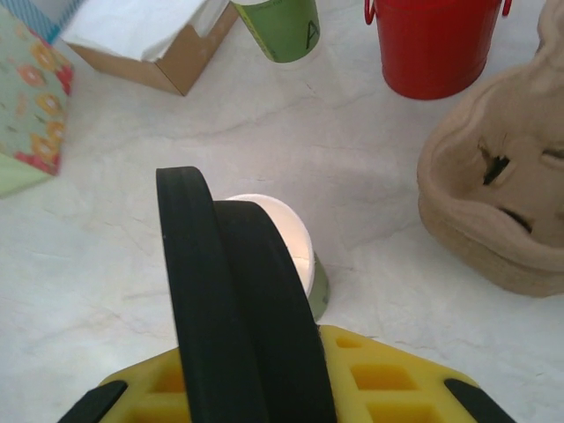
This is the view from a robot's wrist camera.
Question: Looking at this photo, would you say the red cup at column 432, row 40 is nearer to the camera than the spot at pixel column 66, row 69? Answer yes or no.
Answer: yes

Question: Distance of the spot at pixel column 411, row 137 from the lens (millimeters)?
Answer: 308 millimeters

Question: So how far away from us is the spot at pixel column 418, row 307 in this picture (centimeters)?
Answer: 25.8 centimeters

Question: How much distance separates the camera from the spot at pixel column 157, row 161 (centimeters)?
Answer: 40.7 centimeters

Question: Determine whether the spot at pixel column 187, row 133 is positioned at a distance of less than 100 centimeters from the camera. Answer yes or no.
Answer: yes

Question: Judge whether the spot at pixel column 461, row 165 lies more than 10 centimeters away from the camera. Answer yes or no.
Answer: yes

